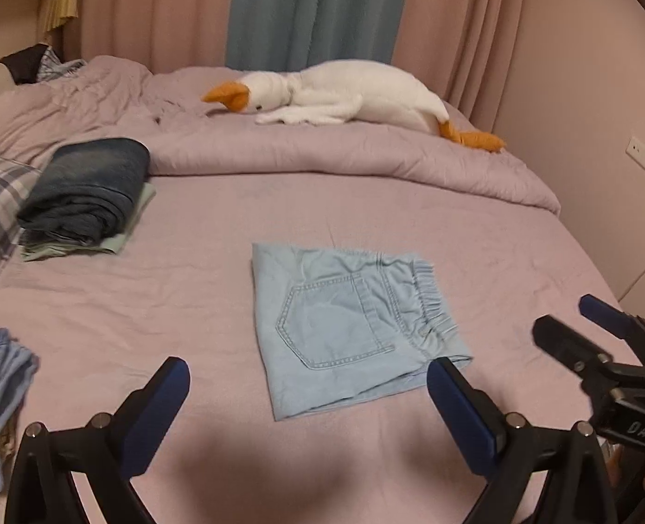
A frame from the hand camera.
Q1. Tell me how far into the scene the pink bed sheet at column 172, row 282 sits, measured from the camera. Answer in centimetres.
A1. I'd say 32.5cm.

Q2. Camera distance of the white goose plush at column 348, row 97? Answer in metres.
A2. It's about 0.651m away.

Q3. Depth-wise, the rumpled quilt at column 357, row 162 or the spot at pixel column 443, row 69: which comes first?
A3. Should be the rumpled quilt at column 357, row 162.

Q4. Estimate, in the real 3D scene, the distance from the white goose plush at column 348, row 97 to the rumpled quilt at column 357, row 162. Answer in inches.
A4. I get 9.2in.

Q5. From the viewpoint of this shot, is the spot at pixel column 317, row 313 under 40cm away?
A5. yes

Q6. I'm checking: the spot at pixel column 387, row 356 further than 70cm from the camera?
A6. no

